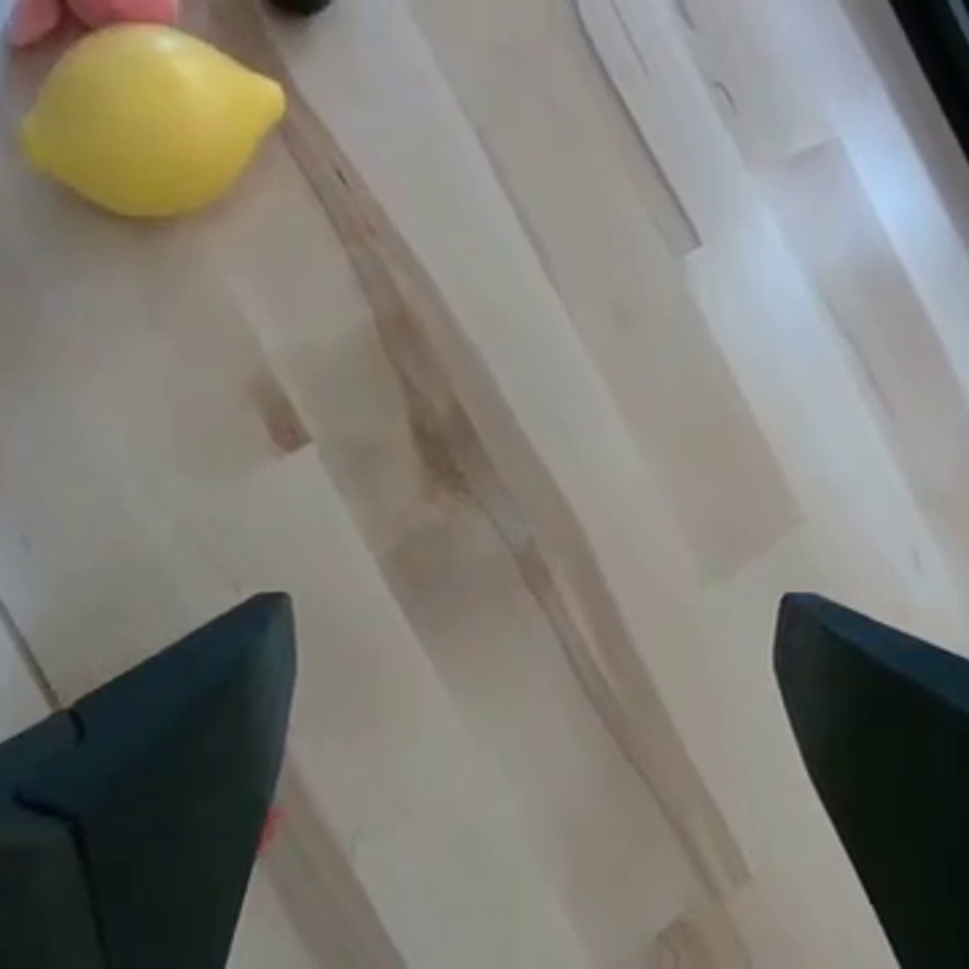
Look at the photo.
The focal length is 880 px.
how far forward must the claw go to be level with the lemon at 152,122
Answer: 4.9 in
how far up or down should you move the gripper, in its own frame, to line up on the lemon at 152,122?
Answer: 2.5 in up
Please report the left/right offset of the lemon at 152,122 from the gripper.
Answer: 3.4 in to the left
